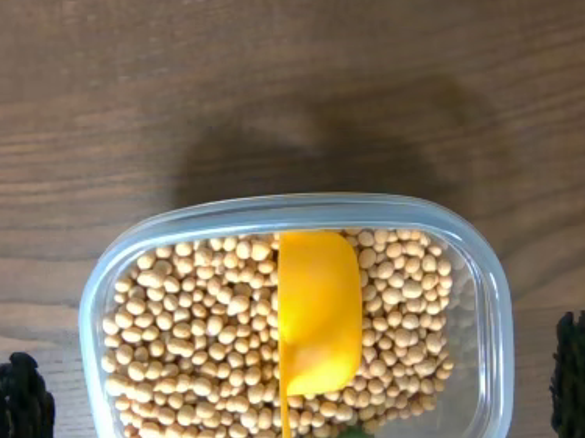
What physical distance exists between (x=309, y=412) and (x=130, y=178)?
5.54 inches

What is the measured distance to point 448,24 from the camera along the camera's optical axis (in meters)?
0.237

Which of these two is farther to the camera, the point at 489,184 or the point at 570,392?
the point at 489,184

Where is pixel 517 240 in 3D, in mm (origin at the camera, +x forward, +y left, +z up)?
(256, -113, -11)

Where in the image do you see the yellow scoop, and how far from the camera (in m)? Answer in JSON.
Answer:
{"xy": [319, 309], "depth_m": 0.196}

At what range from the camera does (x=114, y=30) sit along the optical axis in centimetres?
24.1

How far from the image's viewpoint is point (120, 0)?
23.8 centimetres

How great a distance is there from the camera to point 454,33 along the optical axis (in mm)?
238

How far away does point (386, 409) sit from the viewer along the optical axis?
224 millimetres

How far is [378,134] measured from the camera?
24.7 centimetres

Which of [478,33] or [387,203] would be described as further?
[478,33]

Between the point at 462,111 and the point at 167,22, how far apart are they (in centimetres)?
14.9

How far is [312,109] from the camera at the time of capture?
246mm

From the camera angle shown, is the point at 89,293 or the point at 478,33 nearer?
the point at 89,293

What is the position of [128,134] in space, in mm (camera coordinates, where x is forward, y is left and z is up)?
(250, 82, 42)

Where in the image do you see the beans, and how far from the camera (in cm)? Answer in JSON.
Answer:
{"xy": [192, 334], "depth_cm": 20.1}

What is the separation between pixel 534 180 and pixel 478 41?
73mm

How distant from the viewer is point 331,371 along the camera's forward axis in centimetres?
20.0

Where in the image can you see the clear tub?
[498, 315]

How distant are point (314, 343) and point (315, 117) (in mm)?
109
